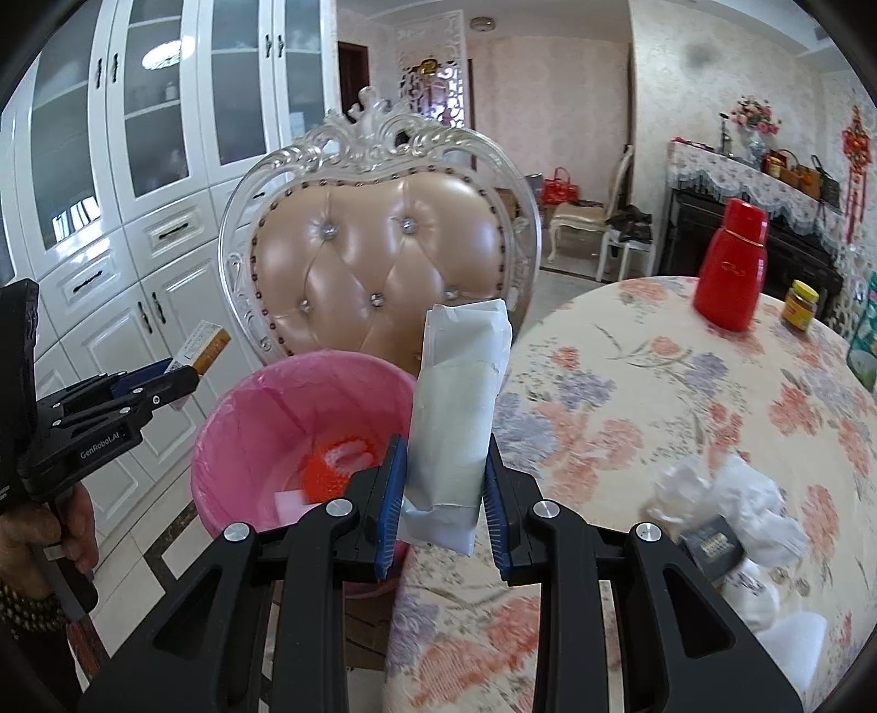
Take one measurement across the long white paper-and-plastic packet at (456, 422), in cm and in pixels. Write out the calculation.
True size ≈ 2.8 cm
Edges: (412, 416), (491, 428)
Size in pixels = √((491 − 412)² + (428 − 416)²) = 80 px
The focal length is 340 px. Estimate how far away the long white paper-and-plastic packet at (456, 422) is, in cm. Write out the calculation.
Distance = focal length × true size / size in pixels = 340 × 2.8 / 80 = 11.9 cm
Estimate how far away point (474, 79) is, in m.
2.95
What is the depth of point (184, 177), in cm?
81.4
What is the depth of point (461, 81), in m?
2.35
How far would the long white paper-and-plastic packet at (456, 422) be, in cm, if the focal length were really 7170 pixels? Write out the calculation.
Distance = focal length × true size / size in pixels = 7170 × 2.8 / 80 = 250.9 cm
